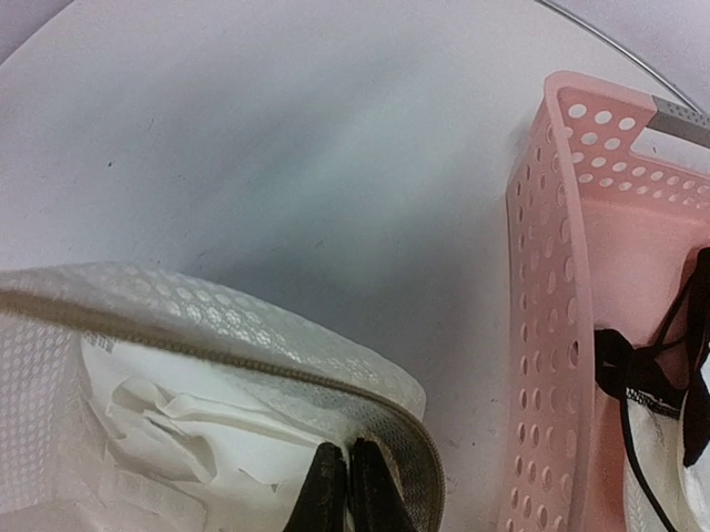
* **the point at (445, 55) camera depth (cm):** 24
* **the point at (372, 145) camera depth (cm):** 22
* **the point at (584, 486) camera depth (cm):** 8
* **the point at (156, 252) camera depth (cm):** 20
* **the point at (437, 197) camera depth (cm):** 20
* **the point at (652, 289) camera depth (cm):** 18
